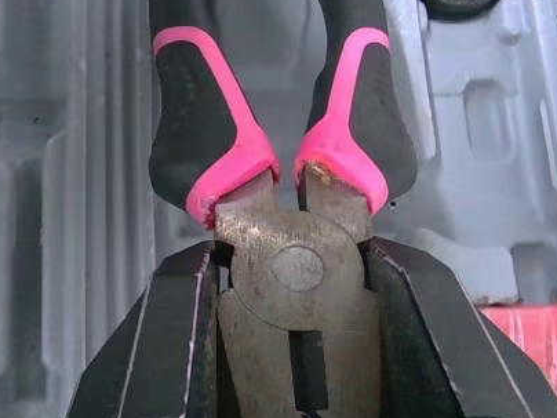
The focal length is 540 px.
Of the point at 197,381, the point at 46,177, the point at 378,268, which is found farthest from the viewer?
the point at 46,177

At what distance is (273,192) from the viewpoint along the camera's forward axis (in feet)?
0.305

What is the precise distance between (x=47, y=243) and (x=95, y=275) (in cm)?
1.4

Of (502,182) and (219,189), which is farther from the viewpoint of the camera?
(502,182)

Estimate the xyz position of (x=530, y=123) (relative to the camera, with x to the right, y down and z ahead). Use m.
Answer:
(0.074, -0.025, 0.165)

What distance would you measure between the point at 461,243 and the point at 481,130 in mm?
34

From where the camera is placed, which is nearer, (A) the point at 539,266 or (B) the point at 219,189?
(B) the point at 219,189

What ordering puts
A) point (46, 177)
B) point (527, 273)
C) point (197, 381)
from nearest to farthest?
point (197, 381) → point (46, 177) → point (527, 273)

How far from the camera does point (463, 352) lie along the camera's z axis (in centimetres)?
6.3

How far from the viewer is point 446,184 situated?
156 mm

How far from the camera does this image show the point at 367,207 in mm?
94

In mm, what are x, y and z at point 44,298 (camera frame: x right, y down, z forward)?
(-54, 21, 120)

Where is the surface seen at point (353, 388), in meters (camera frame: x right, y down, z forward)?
(0.010, 0.025, 0.076)

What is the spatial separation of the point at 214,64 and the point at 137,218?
43 millimetres

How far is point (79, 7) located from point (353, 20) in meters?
0.070

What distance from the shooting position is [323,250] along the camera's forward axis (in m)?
0.086

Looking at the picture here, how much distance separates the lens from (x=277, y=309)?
8.1 cm

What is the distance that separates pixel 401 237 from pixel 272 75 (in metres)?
0.056

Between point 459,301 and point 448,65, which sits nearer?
point 459,301

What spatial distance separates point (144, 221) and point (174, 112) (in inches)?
1.44

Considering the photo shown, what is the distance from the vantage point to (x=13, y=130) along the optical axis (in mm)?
130

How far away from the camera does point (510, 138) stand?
16.3 centimetres

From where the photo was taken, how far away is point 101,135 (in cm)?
12.8
